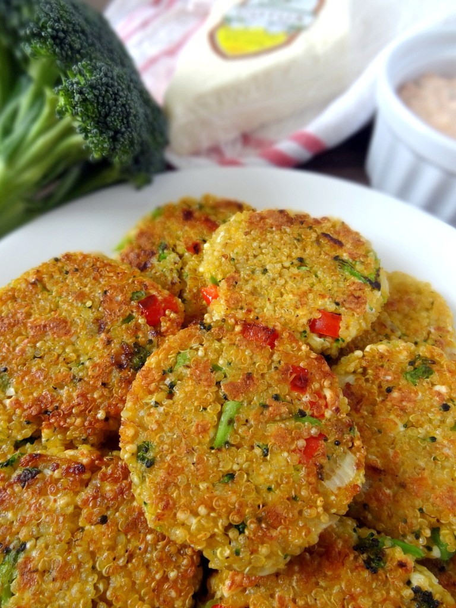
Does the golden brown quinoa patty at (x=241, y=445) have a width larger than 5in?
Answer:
no
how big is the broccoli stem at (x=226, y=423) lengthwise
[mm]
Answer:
Around 12mm, longest side.
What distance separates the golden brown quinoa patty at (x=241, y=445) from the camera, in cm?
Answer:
About 18.0cm.
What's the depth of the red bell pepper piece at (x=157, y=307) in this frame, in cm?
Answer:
I'd say 20.8cm.
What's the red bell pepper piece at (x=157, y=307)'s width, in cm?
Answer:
The red bell pepper piece at (x=157, y=307): about 1.0cm.
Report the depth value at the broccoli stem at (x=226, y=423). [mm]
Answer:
Depth: 182mm.
